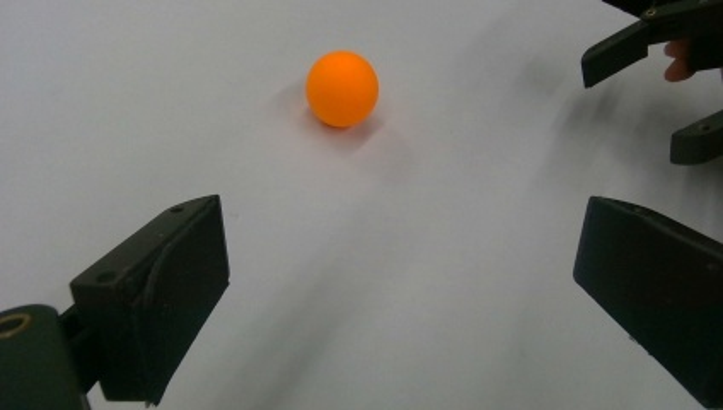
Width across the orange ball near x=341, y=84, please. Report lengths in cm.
3.8 cm

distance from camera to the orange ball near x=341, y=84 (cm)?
19.0 cm

